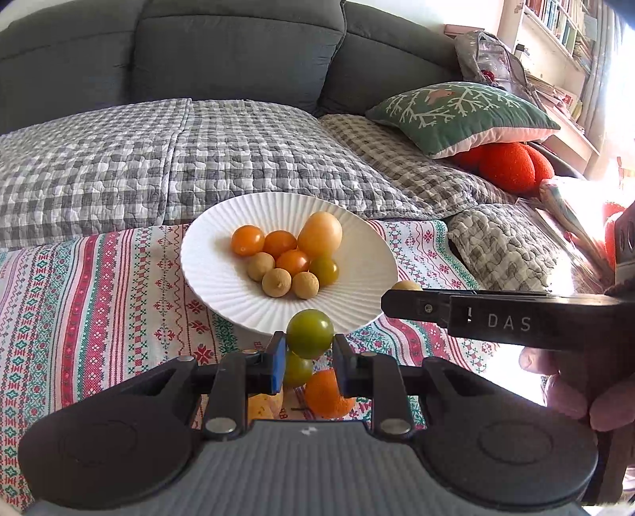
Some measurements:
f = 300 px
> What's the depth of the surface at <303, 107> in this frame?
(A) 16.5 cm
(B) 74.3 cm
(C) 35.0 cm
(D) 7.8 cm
(B)
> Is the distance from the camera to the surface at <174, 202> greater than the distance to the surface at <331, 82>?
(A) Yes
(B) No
(B)
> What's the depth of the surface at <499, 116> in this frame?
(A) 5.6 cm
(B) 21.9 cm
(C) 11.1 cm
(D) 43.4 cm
(D)
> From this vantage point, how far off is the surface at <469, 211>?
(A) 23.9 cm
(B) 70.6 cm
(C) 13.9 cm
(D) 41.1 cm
(D)
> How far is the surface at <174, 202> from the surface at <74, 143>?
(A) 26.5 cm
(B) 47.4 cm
(A)
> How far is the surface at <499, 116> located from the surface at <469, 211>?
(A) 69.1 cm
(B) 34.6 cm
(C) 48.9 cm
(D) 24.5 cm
(D)
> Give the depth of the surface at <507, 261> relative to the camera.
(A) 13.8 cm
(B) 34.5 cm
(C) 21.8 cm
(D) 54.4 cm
(B)
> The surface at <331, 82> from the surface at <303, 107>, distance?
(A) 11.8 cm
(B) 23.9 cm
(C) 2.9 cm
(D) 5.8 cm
(A)
